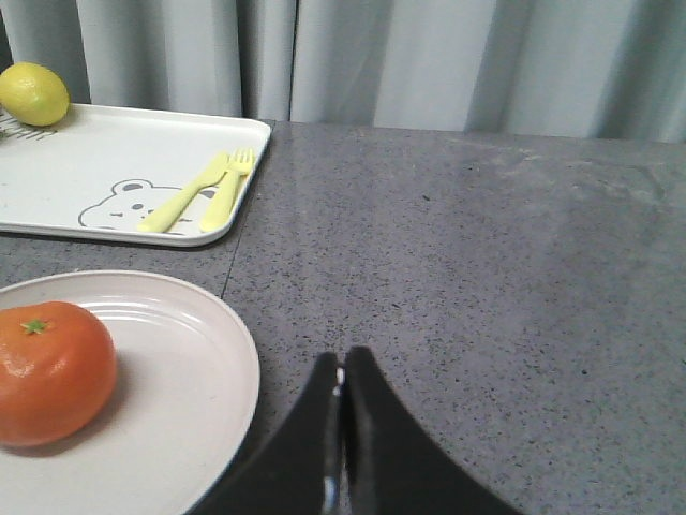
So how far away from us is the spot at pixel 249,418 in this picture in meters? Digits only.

0.257

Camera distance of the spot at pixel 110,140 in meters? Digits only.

0.574

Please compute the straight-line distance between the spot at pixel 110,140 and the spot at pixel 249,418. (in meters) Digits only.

0.425

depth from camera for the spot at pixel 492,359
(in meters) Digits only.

0.339

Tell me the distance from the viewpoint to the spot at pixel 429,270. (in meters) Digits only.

0.417

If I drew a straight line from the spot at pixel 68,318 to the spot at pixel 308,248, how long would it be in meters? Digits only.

0.204

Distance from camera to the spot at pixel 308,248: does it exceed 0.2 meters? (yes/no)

Yes.

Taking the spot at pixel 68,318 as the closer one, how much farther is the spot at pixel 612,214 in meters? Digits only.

0.258

